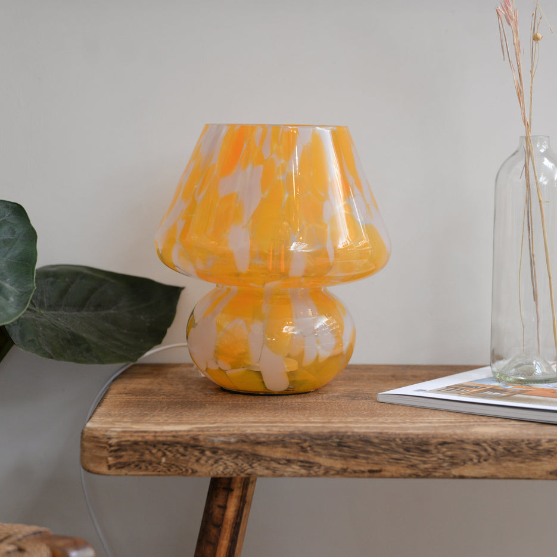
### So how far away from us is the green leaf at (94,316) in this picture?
around 38.1 in

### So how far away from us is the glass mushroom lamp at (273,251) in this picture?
around 32.8 in

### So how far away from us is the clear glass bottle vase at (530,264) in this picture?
around 36.4 in

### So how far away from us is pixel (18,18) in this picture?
around 40.7 in

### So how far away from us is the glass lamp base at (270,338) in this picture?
around 33.8 in

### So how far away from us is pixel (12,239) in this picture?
around 34.4 in

